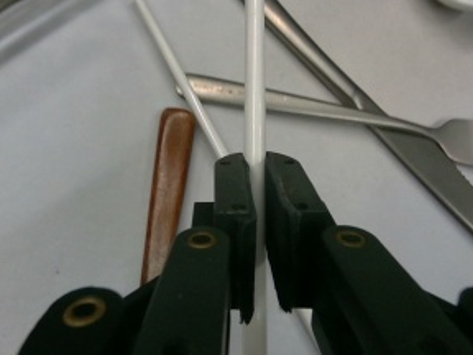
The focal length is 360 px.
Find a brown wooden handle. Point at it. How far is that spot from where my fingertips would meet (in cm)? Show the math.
Where the fingertips would meet: at (255, 181), depth ~ 11.4 cm
Brown wooden handle: at (178, 120), depth ~ 16.2 cm
Ahead = object depth - fingertip depth = 16.2 - 11.4 = 4.8 cm
Right of the fingertips ~ -3.1 cm
Down from the fingertips ~ -2.4 cm
Distance = sqrt(ahead**2 + right**2 + down**2) = sqrt(4.8**2 + (-3.1)**2 + (-2.4)**2) = 6.2 cm
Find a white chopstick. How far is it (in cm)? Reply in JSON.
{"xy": [178, 73], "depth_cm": 17.4}
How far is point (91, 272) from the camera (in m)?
0.147
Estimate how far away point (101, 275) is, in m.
0.147
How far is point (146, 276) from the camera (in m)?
0.144
